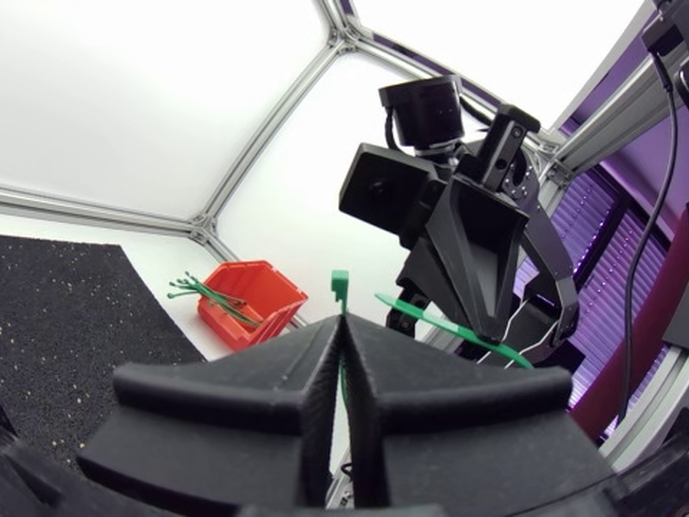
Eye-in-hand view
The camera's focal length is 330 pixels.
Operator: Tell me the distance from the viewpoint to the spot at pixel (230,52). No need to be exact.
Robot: Around 0.60 m.
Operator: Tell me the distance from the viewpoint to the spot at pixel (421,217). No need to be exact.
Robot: Around 0.18 m.
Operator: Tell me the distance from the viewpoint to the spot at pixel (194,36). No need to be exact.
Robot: Around 0.49 m.
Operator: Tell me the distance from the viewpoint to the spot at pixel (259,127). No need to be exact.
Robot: Around 0.88 m.
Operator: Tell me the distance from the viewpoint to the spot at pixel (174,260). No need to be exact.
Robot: Around 0.71 m.
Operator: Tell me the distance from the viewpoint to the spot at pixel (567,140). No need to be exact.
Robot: Around 0.57 m.
